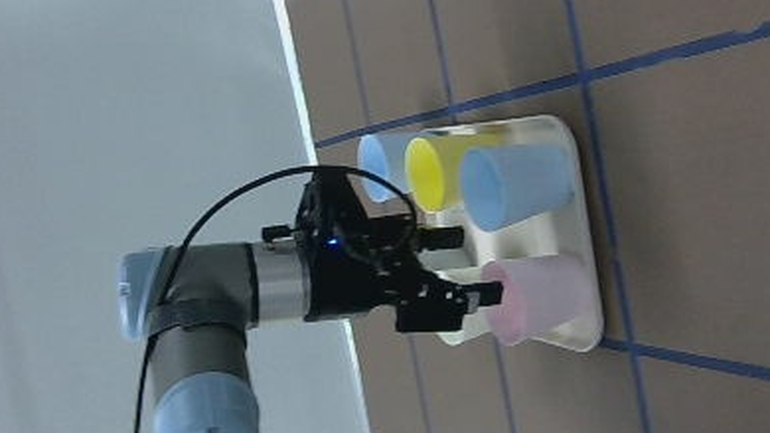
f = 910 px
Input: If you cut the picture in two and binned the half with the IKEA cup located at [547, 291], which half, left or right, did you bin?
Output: Right.
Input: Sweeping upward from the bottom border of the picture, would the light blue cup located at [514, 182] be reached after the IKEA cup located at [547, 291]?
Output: Yes.
